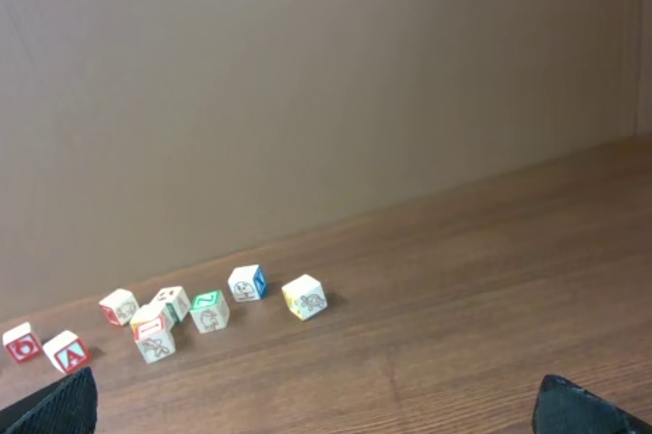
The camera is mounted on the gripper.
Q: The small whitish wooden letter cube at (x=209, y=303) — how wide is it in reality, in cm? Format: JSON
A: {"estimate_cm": 3.8}
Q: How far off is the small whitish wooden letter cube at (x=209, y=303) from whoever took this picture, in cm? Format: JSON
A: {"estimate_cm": 47.7}
